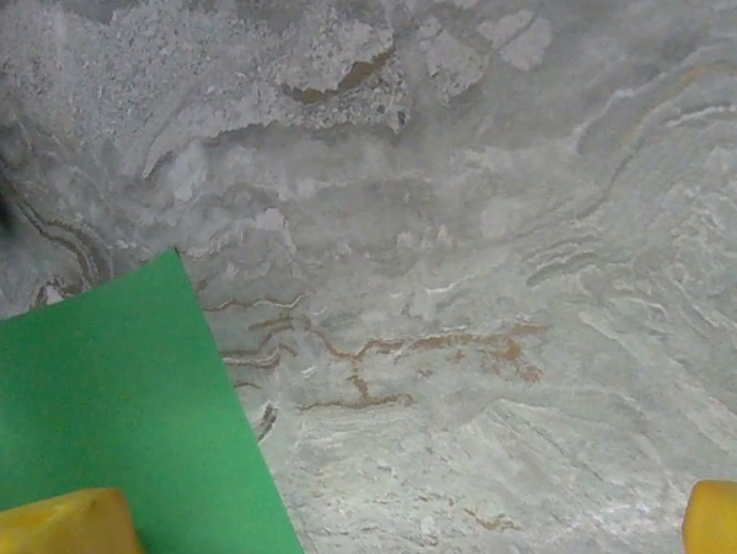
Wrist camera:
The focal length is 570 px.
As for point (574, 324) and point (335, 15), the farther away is point (335, 15).
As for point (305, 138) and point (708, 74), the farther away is point (305, 138).
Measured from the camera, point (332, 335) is 17.2 cm away.
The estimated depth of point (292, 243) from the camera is 17.6 cm.
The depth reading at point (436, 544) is 16.1 cm.
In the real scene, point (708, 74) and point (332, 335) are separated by 11.6 cm, point to point.
